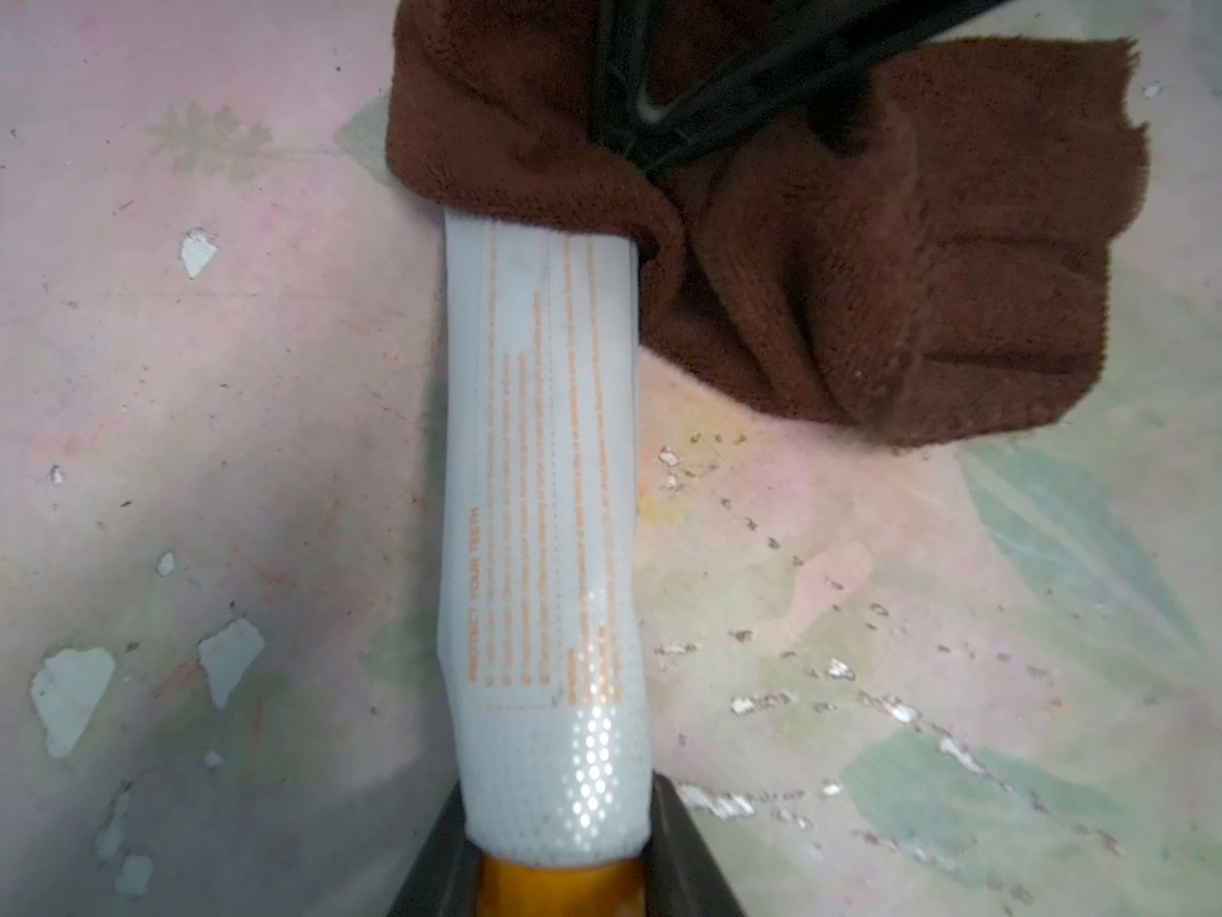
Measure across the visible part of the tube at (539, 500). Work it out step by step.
Real span ≈ 10.2 cm
Opposite edges: (531, 226), (550, 871)
Apparent span = √((550 - 531)² + (871 - 226)²) = 645 px
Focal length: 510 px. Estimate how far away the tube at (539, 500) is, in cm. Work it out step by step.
Distance from the camera = focal length · real span / apparent span = 510 · 10.2 / 645 = 8.1 cm
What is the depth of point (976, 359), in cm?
10.2
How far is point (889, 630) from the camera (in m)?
0.10
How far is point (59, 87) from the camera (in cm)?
14.1
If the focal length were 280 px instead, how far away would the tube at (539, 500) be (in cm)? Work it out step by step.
Distance from the camera = focal length · real span / apparent span = 280 · 10.2 / 645 = 4.4 cm
